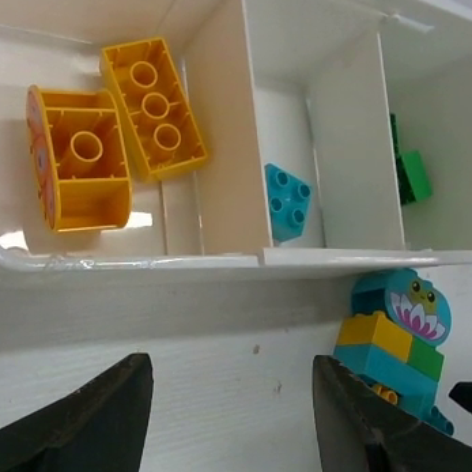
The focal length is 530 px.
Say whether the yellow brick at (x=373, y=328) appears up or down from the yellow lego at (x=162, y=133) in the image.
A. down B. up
A. down
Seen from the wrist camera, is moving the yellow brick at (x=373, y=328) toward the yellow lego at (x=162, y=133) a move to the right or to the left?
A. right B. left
B. left
